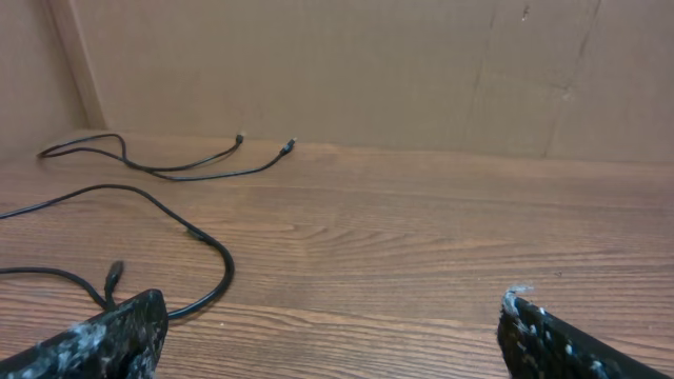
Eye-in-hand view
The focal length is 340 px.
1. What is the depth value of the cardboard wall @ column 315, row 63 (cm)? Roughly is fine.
Somewhere near 56cm.
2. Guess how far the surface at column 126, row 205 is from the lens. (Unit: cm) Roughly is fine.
I'd estimate 44cm.
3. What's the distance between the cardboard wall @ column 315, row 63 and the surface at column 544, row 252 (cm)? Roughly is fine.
I get 43cm.
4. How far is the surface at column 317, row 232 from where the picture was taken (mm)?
The surface at column 317, row 232 sits about 399mm away.
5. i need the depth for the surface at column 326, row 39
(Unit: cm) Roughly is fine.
Close to 54cm.
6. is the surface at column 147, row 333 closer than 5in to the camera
yes
